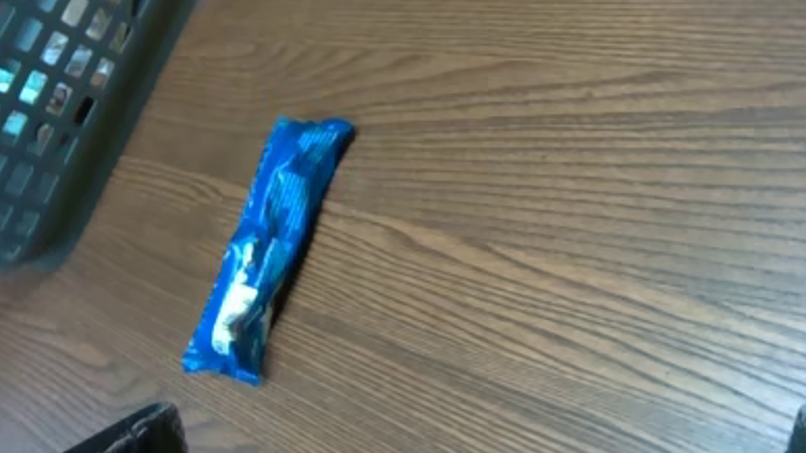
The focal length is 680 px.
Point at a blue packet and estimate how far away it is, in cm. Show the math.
Pixel: (306, 144)
Endpoints: (220, 372), (314, 123)
Apparent size = sqrt((314 - 220)**2 + (372 - 123)**2) = 266 px
Physical size ~ 18.0 cm
Depth = focal length * physical size / apparent size = 680 * 18.0 / 266 = 46.0 cm
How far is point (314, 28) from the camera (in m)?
0.552
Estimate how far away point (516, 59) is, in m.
0.437
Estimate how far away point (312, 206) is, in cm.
46.5
